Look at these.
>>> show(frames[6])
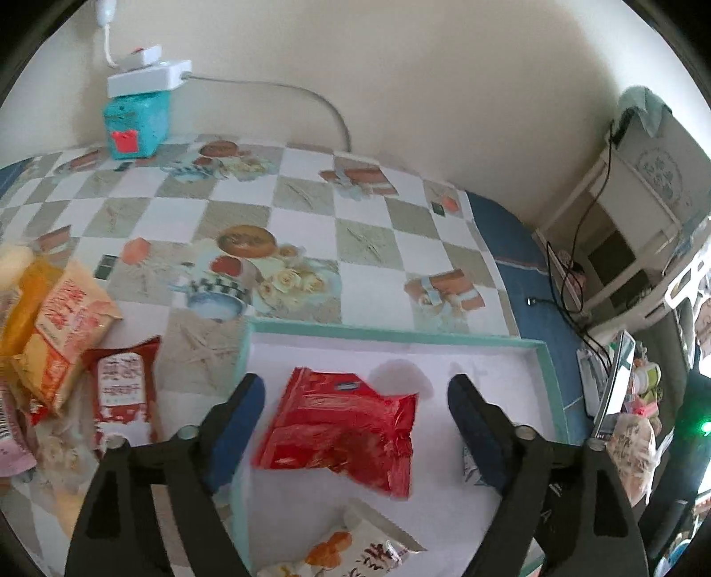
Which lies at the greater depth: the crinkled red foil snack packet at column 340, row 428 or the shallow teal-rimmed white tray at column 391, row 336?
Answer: The shallow teal-rimmed white tray is the farther one.
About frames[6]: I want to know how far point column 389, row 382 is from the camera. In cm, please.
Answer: Depth: 19.8 centimetres.
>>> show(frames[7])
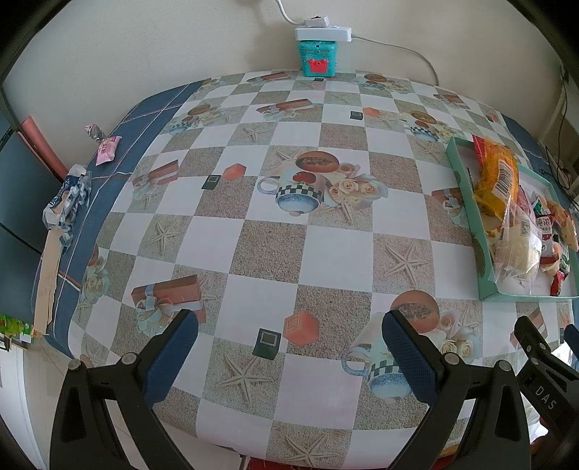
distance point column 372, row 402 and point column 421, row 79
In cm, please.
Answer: Roughly 65.2 centimetres.
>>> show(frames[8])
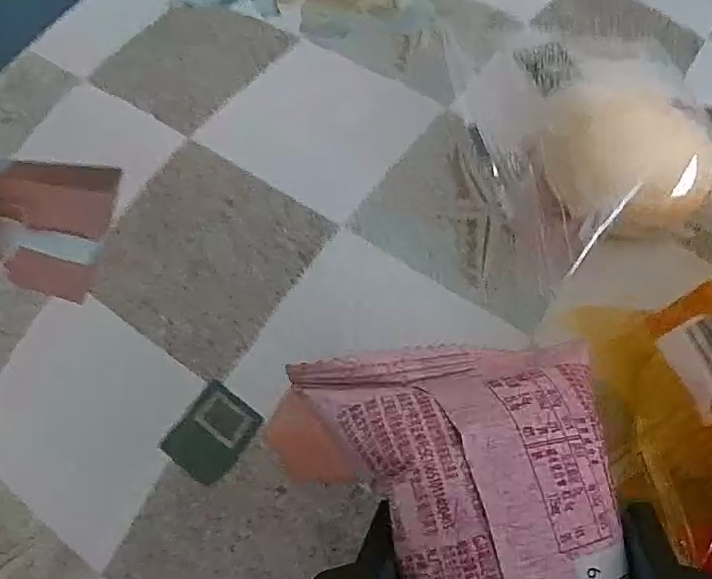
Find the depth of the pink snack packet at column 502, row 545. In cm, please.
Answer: It's 8.9 centimetres away.
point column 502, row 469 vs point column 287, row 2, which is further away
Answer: Point column 287, row 2 is deeper.
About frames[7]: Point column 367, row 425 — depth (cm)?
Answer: Somewhere near 13.4 centimetres.
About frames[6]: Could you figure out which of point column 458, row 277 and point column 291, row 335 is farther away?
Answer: The farther one is point column 458, row 277.
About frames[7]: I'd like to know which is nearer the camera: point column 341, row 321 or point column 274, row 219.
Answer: It's point column 341, row 321.
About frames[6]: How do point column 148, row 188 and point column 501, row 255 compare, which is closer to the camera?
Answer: Point column 148, row 188 is the nearer one.
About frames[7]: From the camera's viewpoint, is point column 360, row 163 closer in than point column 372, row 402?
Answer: No.
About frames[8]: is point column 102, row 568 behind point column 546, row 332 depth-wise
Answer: No.
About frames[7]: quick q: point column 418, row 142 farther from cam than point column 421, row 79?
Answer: No.
